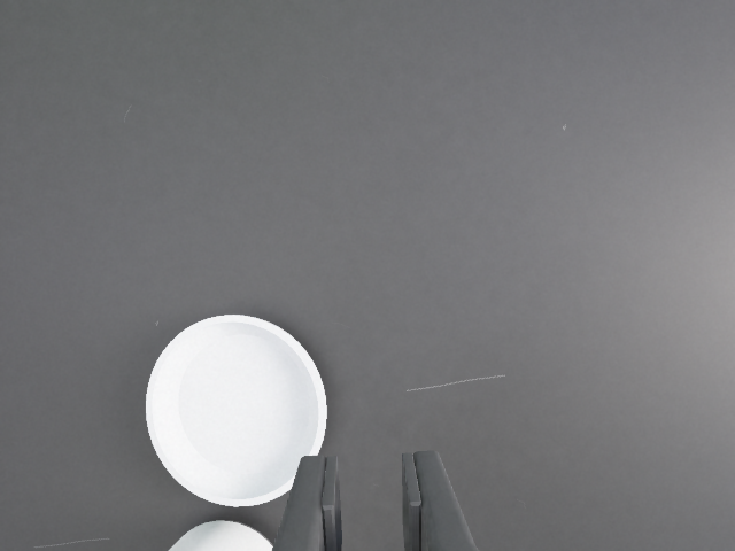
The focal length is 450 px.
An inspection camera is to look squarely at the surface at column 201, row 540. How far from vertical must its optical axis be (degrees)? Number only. 90
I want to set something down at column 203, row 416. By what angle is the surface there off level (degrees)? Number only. 0
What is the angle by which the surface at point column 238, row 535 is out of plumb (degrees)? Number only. 0
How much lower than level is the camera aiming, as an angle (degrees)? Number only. 81
